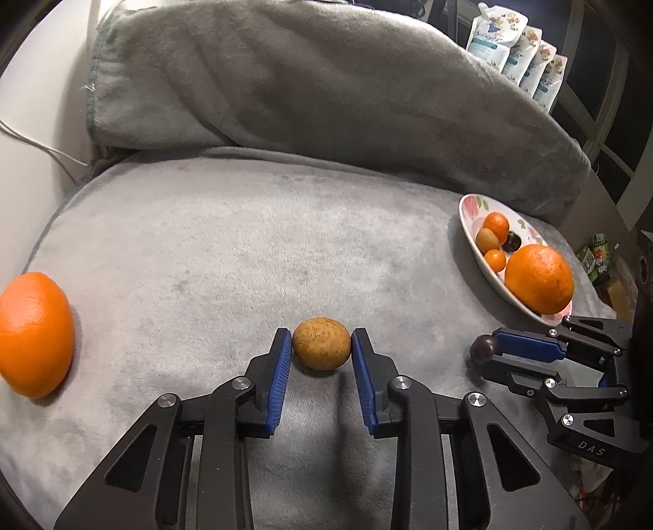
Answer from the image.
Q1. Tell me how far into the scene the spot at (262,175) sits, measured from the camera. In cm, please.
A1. 23.0 centimeters

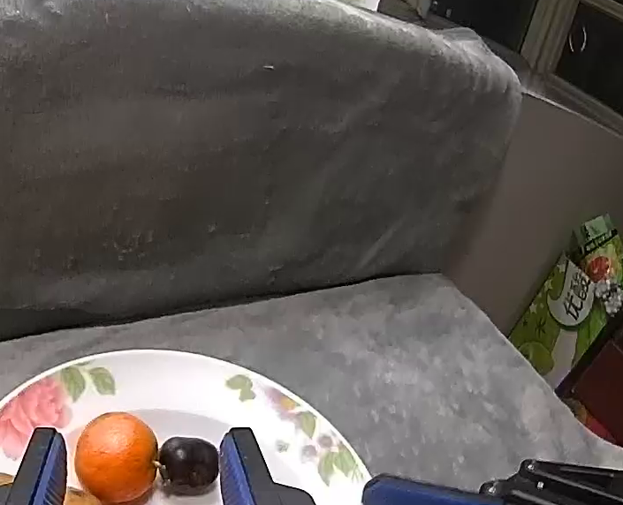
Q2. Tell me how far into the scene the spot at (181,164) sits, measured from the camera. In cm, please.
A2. 26.6 centimeters

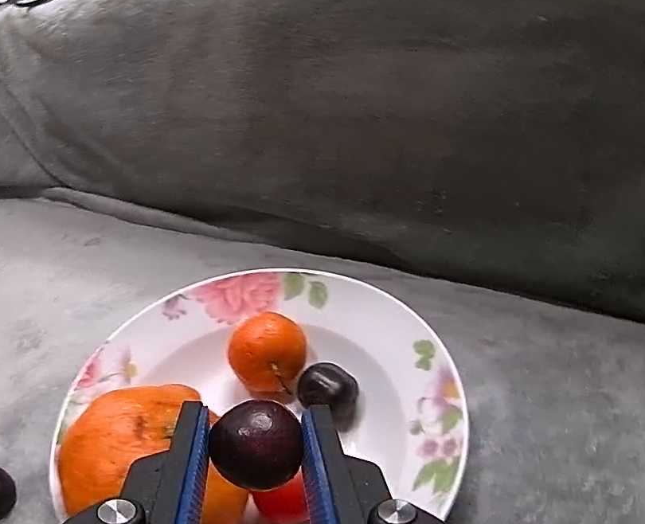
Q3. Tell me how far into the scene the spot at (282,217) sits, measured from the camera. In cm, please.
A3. 31.9 centimeters

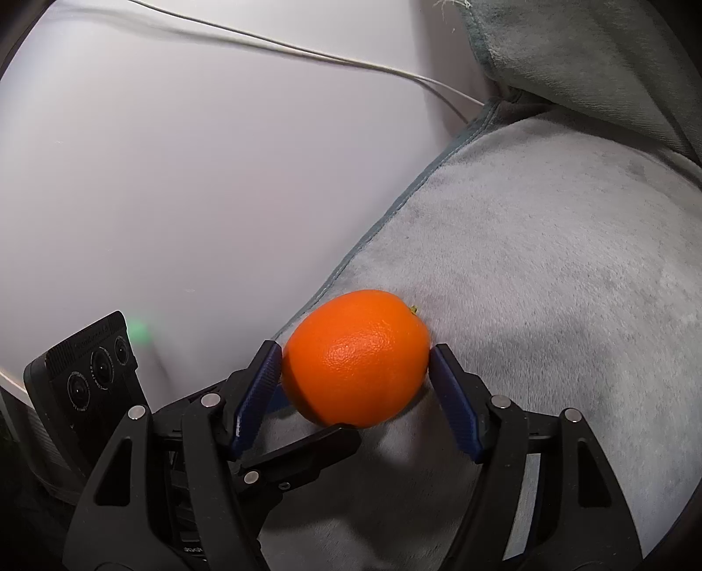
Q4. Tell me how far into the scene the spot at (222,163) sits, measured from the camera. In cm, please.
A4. 14.8 centimeters

